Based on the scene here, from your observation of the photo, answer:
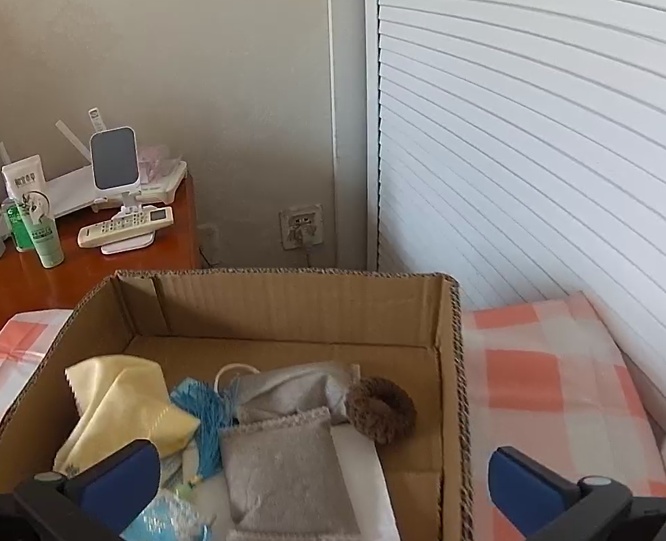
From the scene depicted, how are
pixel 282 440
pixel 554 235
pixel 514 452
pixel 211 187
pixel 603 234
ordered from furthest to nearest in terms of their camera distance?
pixel 211 187 > pixel 554 235 > pixel 603 234 > pixel 282 440 > pixel 514 452

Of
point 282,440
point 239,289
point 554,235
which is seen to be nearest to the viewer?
point 282,440

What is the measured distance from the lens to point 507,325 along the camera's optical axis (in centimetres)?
41.5

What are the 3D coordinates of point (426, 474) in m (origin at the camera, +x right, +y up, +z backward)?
(0.053, -0.114, -0.270)

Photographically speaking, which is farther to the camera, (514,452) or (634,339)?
(634,339)

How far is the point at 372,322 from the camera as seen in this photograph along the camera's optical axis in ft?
1.189

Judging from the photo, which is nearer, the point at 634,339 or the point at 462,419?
the point at 462,419

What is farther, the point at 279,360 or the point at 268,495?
the point at 279,360

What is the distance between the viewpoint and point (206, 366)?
1.188ft

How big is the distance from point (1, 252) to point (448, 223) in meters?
0.670

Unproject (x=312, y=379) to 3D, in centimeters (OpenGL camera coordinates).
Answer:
(-1.3, -6.6, -30.7)

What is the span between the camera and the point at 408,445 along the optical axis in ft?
0.954

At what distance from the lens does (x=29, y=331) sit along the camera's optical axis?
16.76 inches

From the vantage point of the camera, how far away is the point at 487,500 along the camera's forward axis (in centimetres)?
26.8

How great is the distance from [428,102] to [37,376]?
0.593 m

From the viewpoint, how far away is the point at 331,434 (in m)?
0.279

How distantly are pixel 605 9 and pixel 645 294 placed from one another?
0.230 meters

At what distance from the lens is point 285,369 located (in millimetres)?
323

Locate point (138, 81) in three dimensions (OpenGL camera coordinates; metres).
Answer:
(-0.331, 0.332, -0.795)

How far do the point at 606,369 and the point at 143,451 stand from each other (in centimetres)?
35.4

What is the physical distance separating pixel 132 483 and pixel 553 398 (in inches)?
11.99

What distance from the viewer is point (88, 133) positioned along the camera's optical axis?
31.96 inches

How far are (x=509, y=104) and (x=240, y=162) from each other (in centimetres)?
56.5
